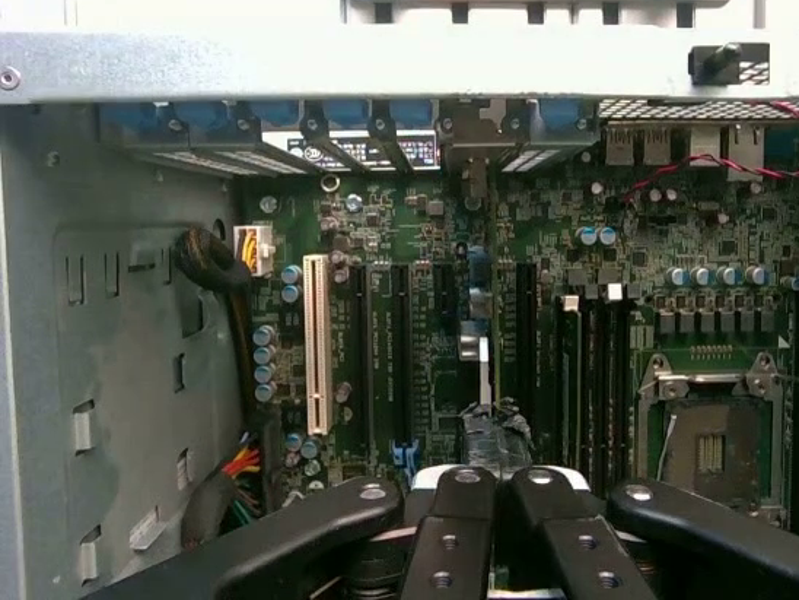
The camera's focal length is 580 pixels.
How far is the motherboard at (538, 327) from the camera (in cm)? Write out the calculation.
Real size ≈ 27.5 cm
Edge pixels: (254, 327), (796, 327)
Size in pixels = 796 − 254 = 542 px
Depth = focal length × real size ÷ size in pixels = 580 × 27.5 ÷ 542 = 29.4 cm
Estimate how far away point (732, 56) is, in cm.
12.7
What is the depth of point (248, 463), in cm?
25.4
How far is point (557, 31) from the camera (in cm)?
13.3
